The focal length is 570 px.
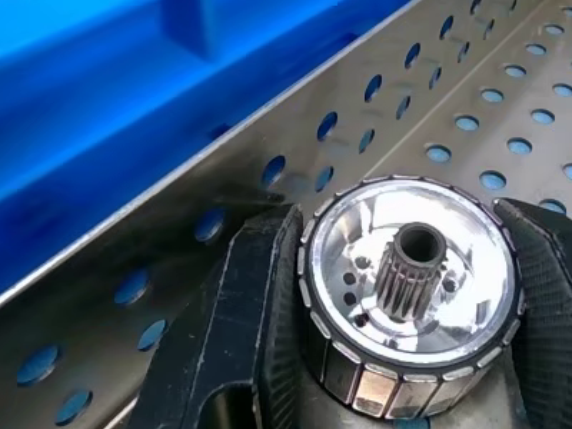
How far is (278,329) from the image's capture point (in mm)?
71

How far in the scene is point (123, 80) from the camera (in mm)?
95

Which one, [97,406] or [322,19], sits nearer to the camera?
[97,406]

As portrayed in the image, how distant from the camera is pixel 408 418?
0.10m

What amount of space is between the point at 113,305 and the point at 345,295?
35 millimetres

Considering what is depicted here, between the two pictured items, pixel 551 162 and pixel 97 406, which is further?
pixel 551 162

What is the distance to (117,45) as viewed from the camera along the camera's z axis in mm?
93

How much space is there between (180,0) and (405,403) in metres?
0.07

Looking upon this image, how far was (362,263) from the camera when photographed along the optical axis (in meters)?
0.09

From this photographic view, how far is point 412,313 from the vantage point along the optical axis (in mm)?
85

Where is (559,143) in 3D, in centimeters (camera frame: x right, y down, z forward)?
(7.4, -1.9, 14.5)

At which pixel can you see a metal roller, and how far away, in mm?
(405, 291), 83 mm

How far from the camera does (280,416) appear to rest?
70mm

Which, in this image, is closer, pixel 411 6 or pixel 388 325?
pixel 388 325

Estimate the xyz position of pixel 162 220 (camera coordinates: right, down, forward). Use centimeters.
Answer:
(-1.8, 0.1, 8.7)

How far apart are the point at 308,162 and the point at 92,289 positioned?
0.161ft

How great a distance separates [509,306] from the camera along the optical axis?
83 mm

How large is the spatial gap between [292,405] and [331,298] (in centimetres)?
1.7
